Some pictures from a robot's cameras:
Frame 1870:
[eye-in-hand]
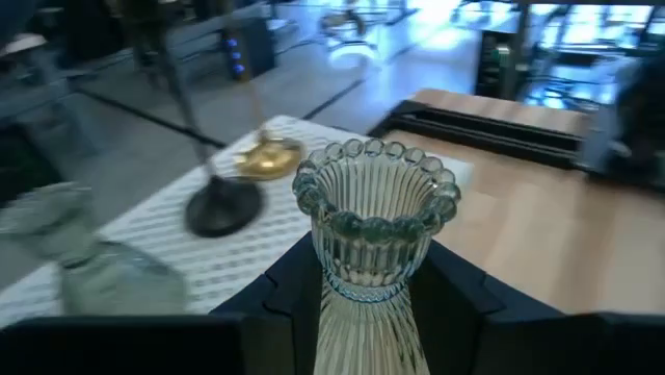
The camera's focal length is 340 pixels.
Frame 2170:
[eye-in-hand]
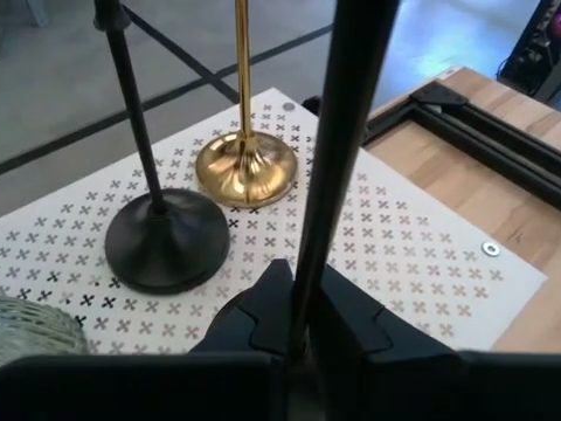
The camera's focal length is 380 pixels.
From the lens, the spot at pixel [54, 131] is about 6 ft away.
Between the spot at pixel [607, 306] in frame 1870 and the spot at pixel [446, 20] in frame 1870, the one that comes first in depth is the spot at pixel [607, 306] in frame 1870.
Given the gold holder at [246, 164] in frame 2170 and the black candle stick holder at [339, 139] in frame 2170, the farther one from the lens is the gold holder.
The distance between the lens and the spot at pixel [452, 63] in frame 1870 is 10 ft.
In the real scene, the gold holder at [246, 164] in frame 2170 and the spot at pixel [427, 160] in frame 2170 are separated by 1 ft, point to point.
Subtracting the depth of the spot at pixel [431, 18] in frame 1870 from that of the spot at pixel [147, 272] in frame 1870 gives -13 ft.
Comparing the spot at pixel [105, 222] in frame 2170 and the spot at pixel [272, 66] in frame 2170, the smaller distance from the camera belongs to the spot at pixel [105, 222] in frame 2170.
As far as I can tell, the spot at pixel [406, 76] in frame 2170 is 7 ft from the camera.
